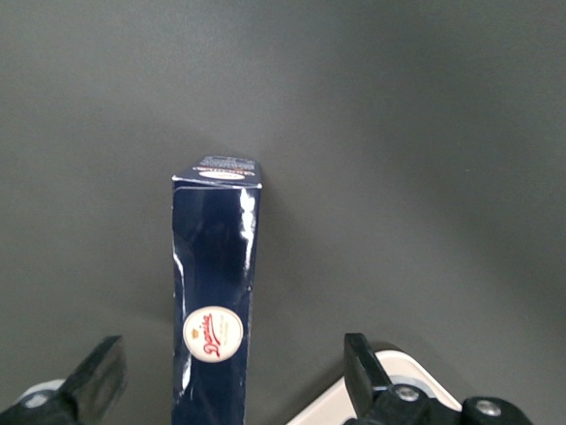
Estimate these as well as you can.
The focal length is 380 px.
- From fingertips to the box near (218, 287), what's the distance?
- 2.1 cm
